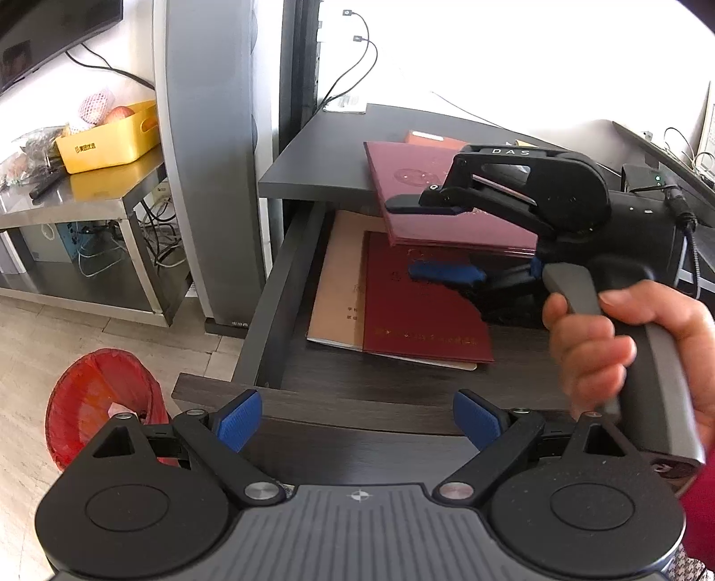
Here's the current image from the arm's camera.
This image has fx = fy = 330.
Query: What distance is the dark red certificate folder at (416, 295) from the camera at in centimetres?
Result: 38.7 centimetres
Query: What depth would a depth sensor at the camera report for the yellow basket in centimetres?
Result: 50.3 centimetres
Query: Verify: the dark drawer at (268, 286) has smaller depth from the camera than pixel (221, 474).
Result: no
